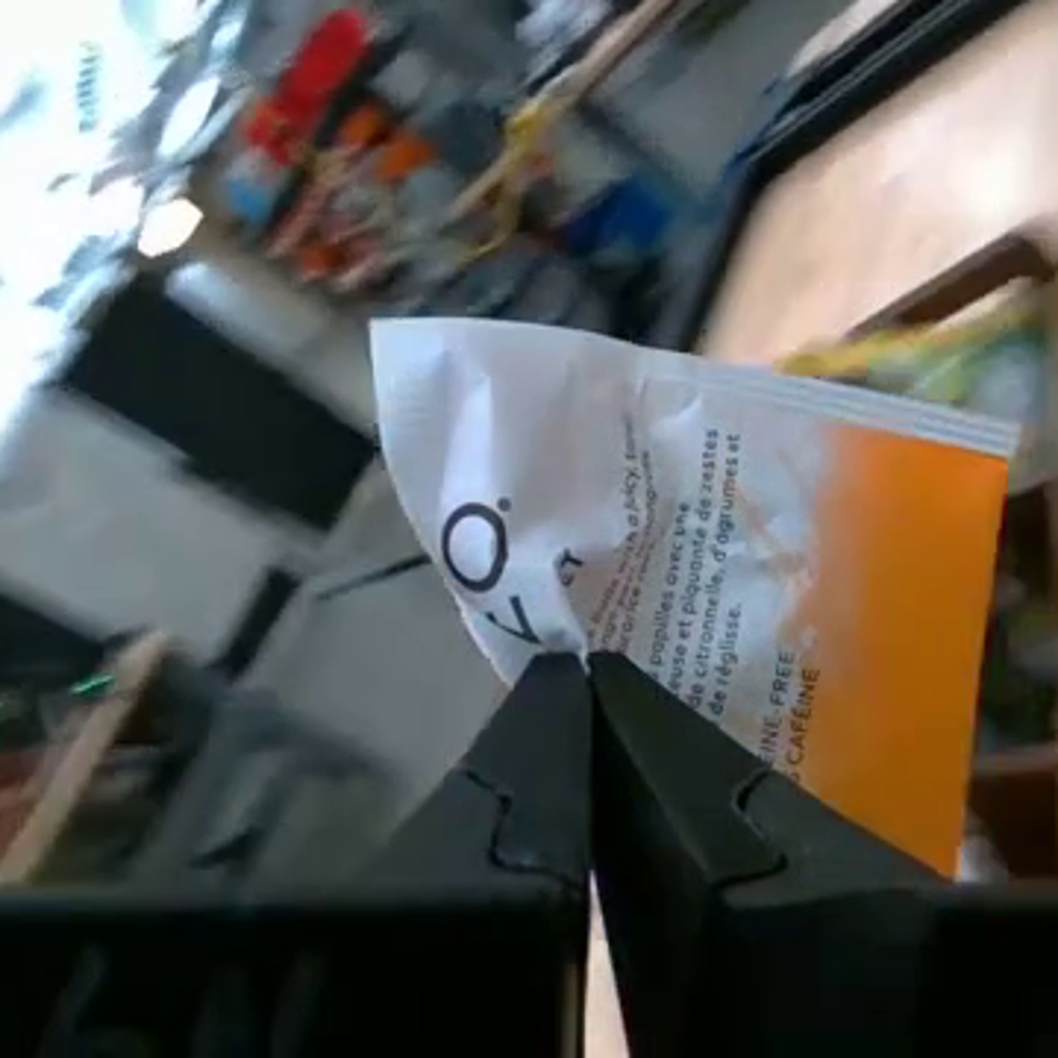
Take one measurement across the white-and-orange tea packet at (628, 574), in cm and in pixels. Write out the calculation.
Real span ≈ 6.9 cm
Endpoints: (416, 531), (980, 647)
Span in pixels = sqrt((980 - 416)^2 + (647 - 531)^2) = 576 px
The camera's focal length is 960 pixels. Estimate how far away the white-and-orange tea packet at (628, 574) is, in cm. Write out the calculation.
Depth = focal length * real span / span in pixels = 960 * 6.9 / 576 = 11.5 cm
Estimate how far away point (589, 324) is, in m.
3.080
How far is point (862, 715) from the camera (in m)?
0.112
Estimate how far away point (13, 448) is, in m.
4.290
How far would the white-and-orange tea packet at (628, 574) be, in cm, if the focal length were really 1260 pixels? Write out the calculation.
Depth = focal length * real span / span in pixels = 1260 * 6.9 / 576 = 15.1 cm
